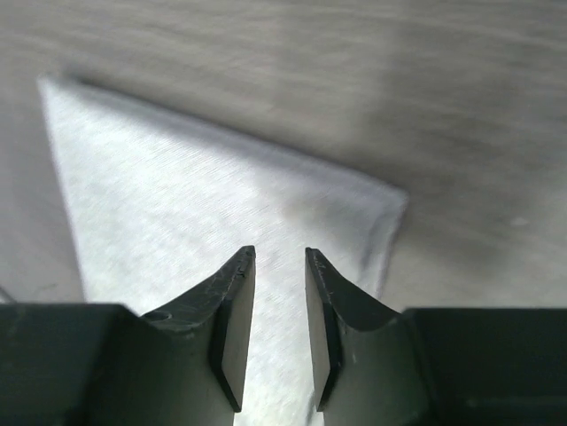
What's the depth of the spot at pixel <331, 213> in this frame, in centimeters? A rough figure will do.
Its depth is about 17 centimeters.

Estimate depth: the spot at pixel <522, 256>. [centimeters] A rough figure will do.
Its depth is about 13 centimeters.

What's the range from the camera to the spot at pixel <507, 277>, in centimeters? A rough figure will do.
The depth is 14 centimeters.

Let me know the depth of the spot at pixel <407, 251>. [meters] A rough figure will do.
0.15 meters.

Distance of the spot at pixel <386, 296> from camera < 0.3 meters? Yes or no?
yes

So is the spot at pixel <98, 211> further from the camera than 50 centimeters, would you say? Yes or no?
no

